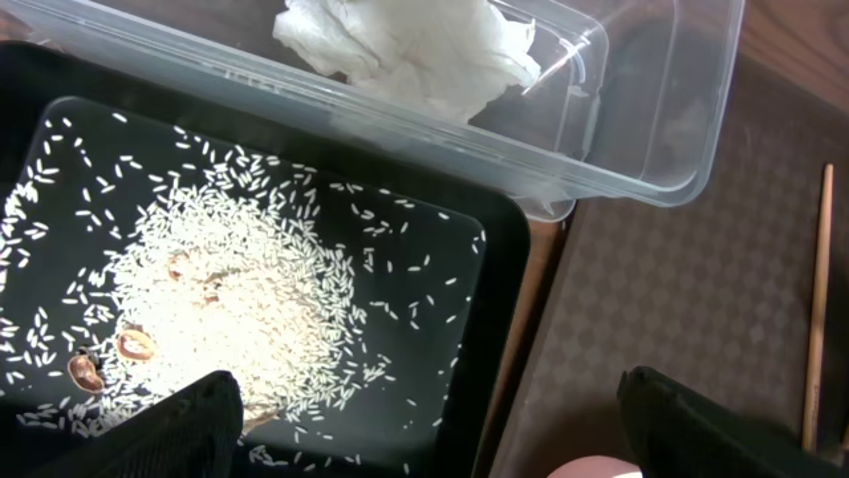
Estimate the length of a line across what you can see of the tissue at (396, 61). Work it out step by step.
Physical size ≈ 12.9 cm
Endpoints: (307, 61), (535, 61)
Size in pixels = 535 - 307 = 228 px
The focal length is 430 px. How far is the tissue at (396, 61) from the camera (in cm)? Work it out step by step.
Distance = focal length · physical size / size in pixels = 430 · 12.9 / 228 = 24.3 cm
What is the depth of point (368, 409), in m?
0.25
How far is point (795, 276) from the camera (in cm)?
32.4
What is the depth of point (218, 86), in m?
0.18
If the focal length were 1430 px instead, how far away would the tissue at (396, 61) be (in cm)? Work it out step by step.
Distance = focal length · physical size / size in pixels = 1430 · 12.9 / 228 = 80.9 cm
